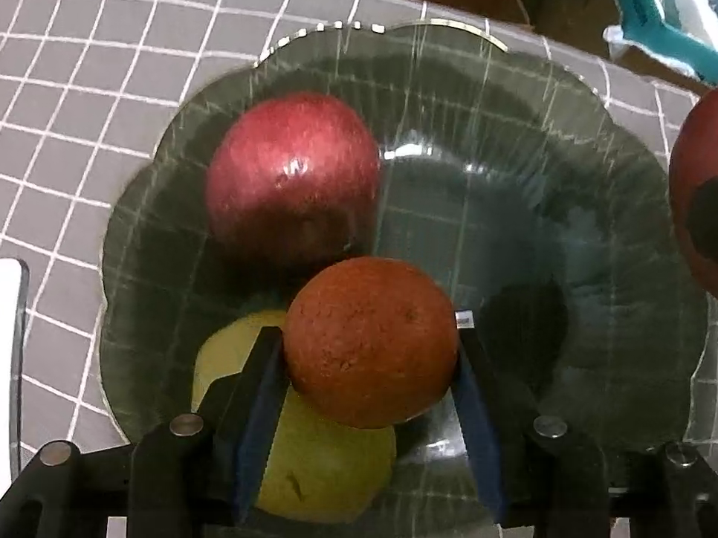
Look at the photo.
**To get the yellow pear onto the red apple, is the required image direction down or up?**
up

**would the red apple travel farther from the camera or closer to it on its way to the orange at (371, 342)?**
closer

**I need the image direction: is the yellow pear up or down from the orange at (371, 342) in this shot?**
down

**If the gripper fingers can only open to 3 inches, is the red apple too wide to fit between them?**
no

